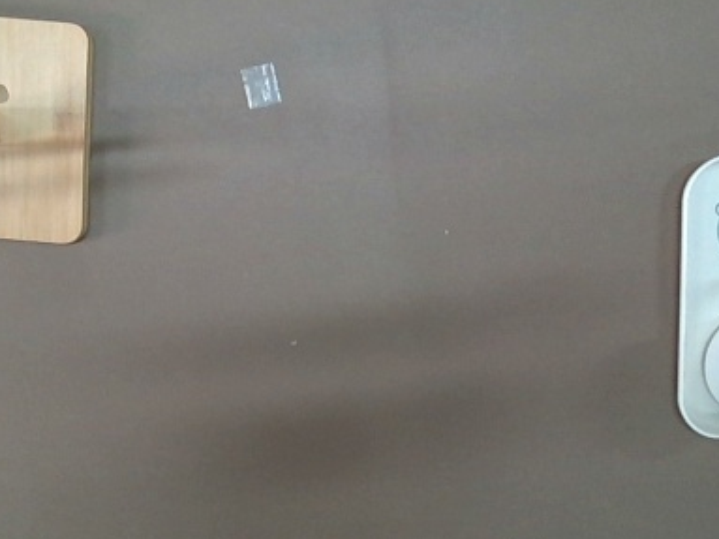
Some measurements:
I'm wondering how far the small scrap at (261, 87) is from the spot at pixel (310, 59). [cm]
4.1
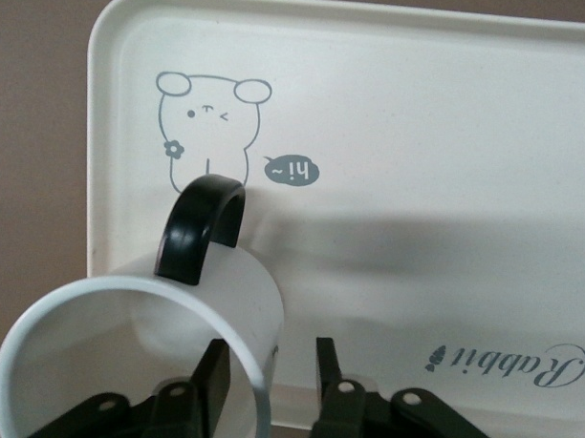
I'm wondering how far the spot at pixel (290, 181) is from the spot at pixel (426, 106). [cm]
7.8
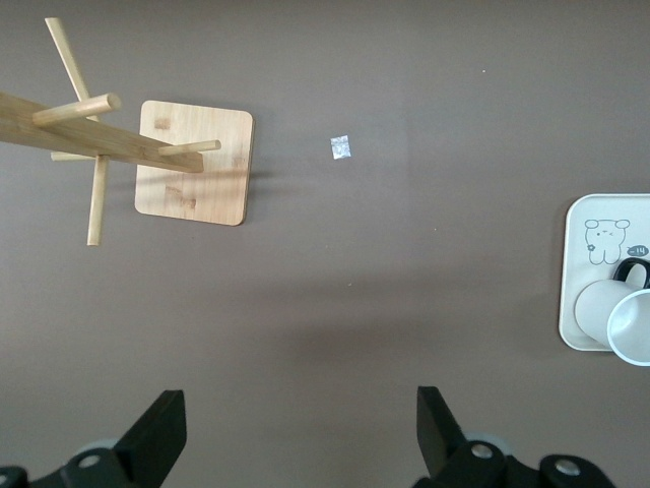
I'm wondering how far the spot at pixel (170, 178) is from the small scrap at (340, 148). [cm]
24.8
